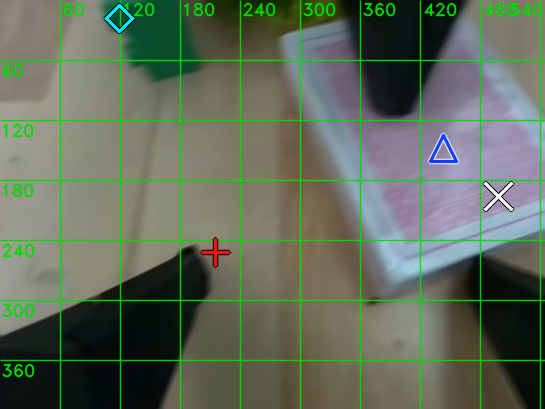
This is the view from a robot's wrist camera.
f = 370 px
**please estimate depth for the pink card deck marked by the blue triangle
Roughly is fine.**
10 cm

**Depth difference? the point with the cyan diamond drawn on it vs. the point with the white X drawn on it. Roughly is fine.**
2 cm

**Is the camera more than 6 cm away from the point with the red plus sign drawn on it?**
yes

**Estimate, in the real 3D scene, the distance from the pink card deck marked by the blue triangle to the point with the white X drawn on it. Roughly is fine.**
2 cm

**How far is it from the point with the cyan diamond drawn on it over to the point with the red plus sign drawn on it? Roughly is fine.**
8 cm

